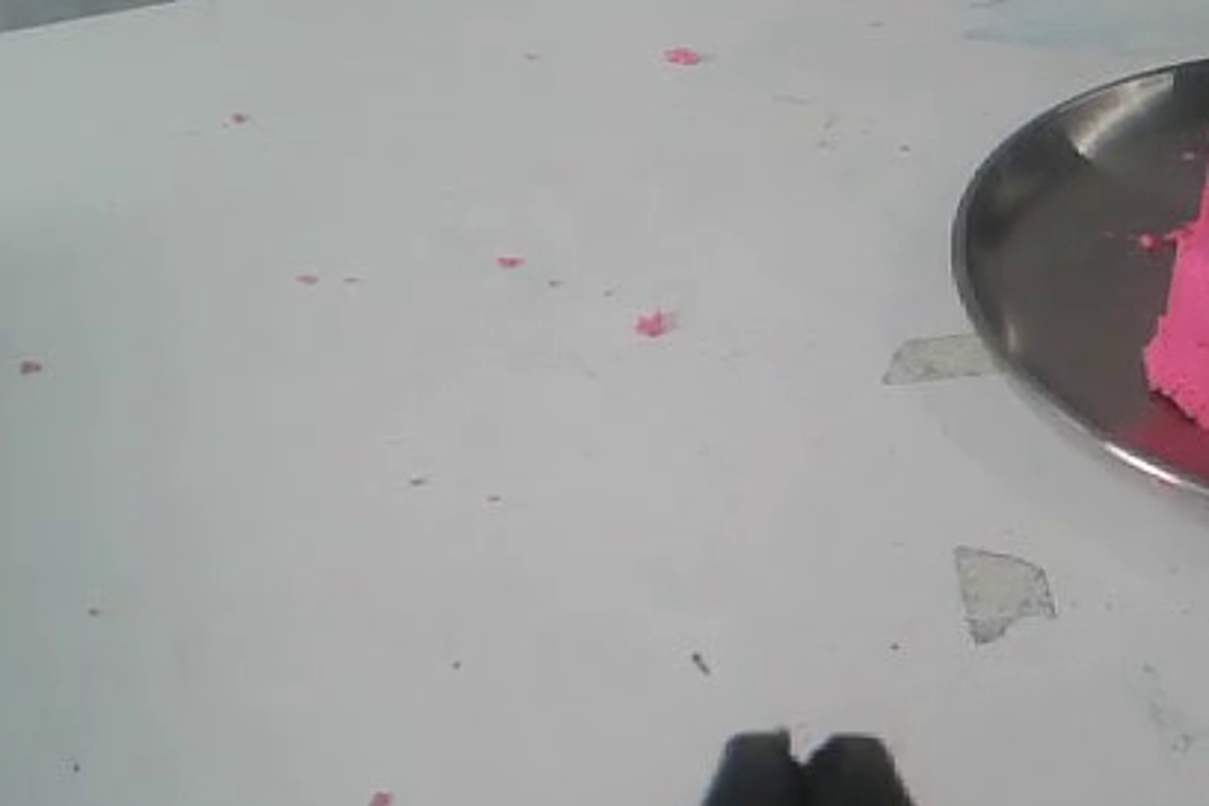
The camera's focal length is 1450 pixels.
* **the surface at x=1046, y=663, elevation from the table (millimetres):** 0
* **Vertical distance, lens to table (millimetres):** 247
